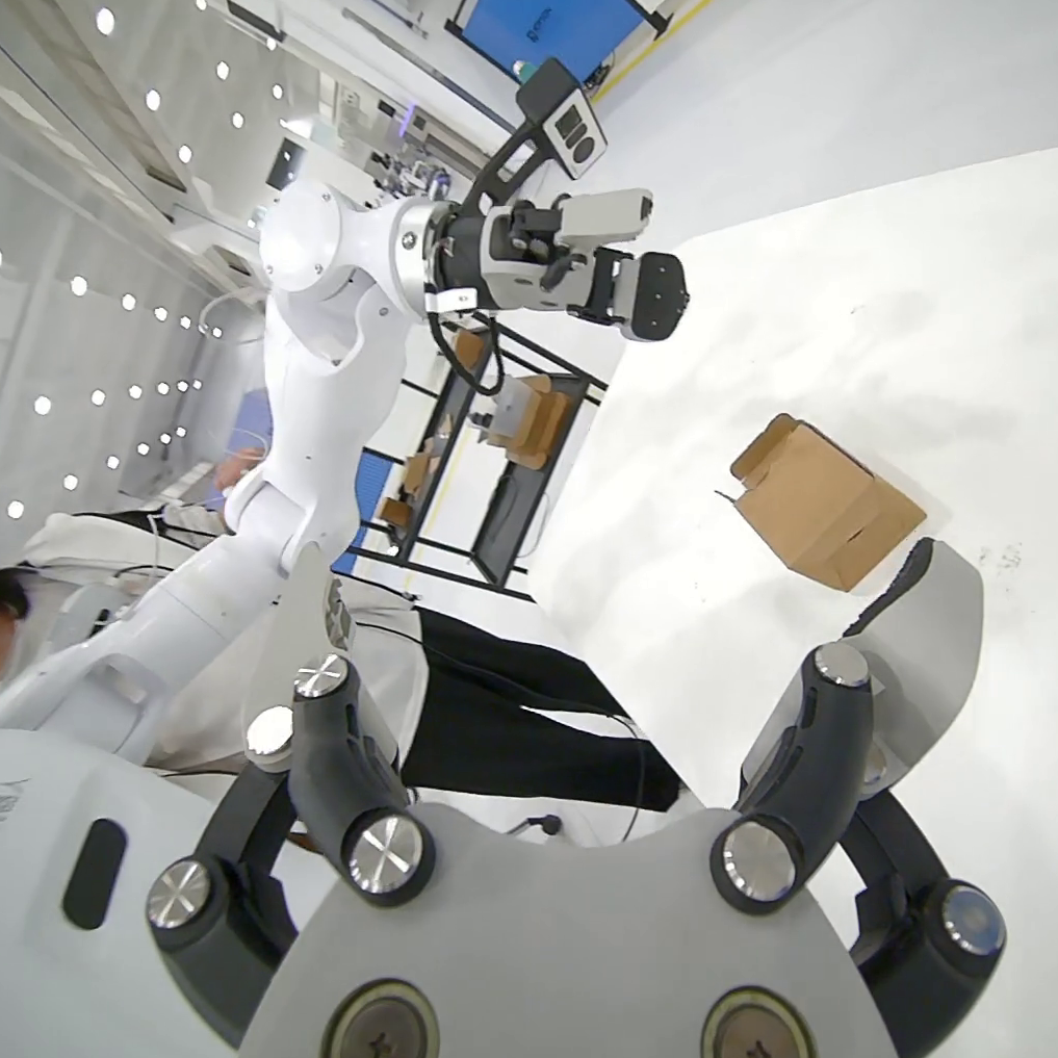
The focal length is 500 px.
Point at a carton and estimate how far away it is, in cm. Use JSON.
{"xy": [824, 506], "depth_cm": 34.1}
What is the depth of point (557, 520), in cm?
81.6
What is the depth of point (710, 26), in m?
2.665
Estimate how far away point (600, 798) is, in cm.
105.4
